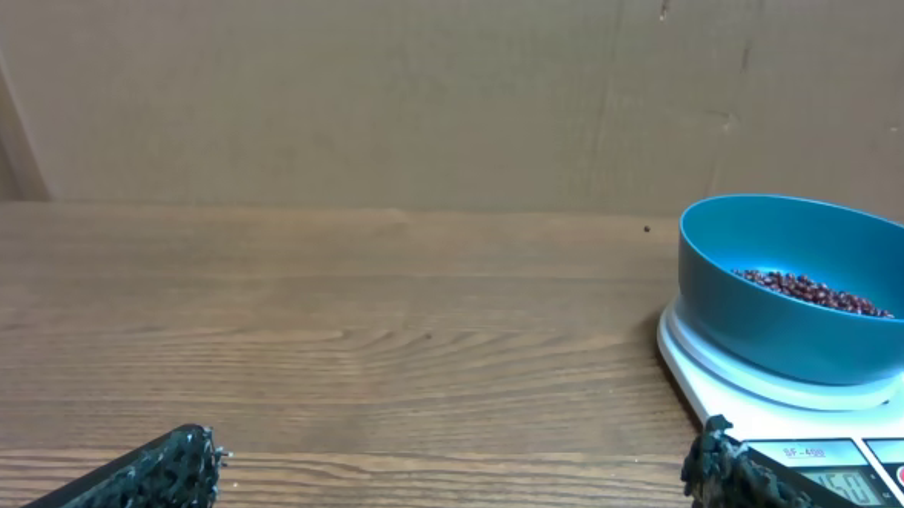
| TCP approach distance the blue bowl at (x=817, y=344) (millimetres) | 160 |
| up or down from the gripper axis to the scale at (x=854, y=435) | down |
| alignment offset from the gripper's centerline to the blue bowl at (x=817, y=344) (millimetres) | 199 right, then 82 down |
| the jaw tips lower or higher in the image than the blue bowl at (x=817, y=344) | lower |
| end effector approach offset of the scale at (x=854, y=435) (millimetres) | 150 |
